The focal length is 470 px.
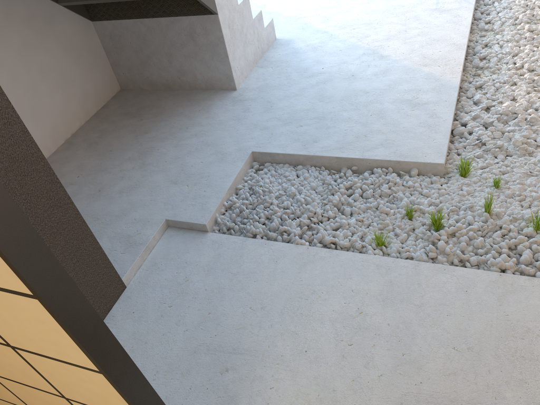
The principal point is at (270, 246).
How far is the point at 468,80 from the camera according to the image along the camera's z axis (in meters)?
3.39

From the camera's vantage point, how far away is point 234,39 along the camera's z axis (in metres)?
3.56

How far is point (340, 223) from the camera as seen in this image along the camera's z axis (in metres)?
2.54

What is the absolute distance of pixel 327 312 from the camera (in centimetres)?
213

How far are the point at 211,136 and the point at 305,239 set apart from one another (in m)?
1.22

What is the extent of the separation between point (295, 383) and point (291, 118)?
1980 mm

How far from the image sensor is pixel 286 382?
1926 millimetres

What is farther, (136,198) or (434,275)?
(136,198)

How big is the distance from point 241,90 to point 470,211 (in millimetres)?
2075

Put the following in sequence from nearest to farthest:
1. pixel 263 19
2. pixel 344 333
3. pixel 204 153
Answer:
pixel 344 333
pixel 204 153
pixel 263 19

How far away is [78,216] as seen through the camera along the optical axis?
2.10 m

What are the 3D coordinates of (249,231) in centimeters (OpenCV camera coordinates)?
(-12, -8, 261)

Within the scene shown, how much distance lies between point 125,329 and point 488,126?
2.47 meters

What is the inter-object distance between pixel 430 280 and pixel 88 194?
2.18 metres

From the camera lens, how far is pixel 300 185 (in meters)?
2.85

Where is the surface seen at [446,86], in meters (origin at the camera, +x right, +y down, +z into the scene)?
(1.21, -1.10, 3.18)

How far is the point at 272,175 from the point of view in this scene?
295cm

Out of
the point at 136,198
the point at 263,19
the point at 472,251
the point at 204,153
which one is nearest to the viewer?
the point at 472,251

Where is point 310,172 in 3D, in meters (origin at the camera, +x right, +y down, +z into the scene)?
(0.26, -0.46, 2.92)

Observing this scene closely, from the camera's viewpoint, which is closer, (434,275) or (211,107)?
(434,275)

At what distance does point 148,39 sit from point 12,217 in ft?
11.2

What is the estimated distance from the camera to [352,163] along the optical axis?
2.84 meters
